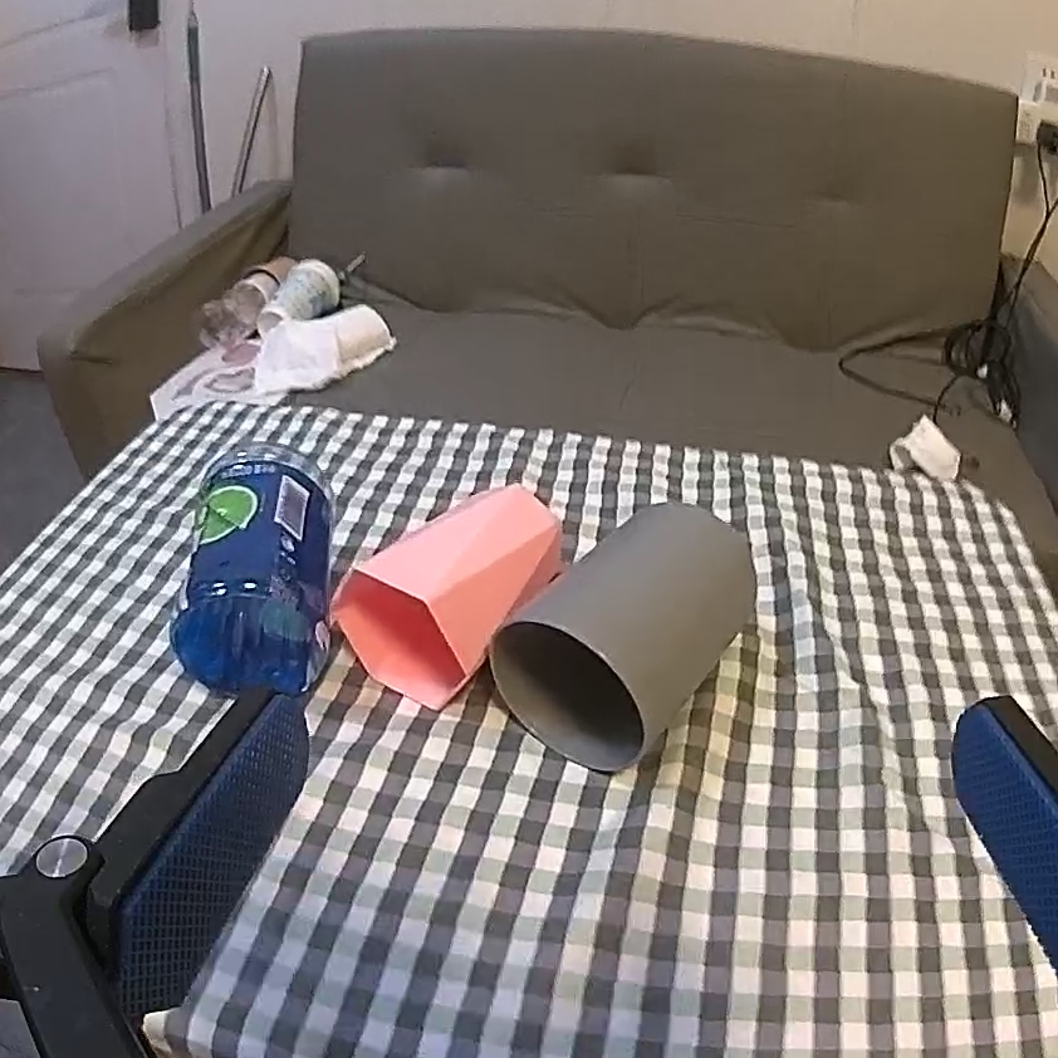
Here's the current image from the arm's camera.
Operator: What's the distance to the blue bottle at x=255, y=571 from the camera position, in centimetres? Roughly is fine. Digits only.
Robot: 27
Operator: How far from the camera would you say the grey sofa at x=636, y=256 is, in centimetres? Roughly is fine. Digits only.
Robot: 114
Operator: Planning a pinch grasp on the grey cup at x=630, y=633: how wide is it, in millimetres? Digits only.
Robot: 66
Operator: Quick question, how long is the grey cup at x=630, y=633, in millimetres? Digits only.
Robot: 116
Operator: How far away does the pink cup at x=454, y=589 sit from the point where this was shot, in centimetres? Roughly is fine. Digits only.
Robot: 29
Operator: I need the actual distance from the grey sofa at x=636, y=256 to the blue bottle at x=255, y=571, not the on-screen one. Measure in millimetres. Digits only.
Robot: 950
